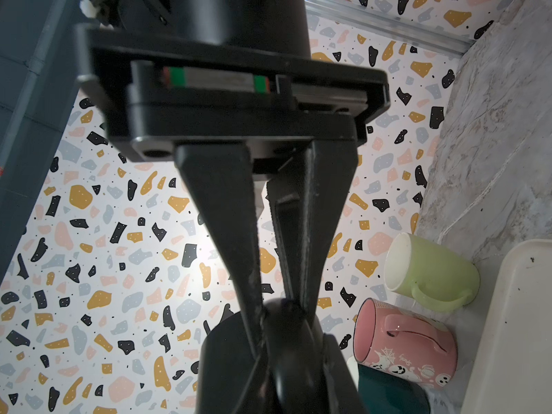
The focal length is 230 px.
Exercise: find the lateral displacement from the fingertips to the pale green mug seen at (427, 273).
Around 15.9 centimetres right.
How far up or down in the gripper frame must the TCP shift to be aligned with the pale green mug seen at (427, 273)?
Go 10.4 centimetres down.
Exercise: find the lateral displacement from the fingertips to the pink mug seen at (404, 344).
Around 13.1 centimetres right.
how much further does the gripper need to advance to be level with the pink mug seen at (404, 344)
About 13.8 centimetres.
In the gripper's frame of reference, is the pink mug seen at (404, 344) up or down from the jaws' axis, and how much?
The gripper should go 18.4 centimetres down.
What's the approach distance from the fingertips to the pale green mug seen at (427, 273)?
17.1 centimetres from the fingertips.
